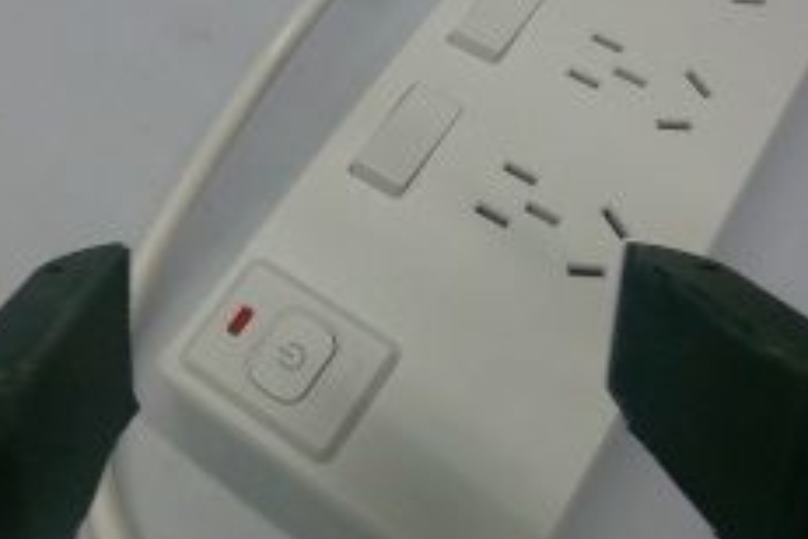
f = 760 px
Q1. I'm curious how wide the power button located at 292,355 is. Reply in plain English.
A1. The physical width of the power button located at 292,355 comes out to 0.7 inches.

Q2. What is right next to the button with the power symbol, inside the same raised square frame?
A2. A small red indicator

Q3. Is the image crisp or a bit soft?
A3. A bit soft and blurry

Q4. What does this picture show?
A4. A white power strip with sockets and switches lies on a pale surface beside a white cable, with two dark gripper fingers at the sides of the view.

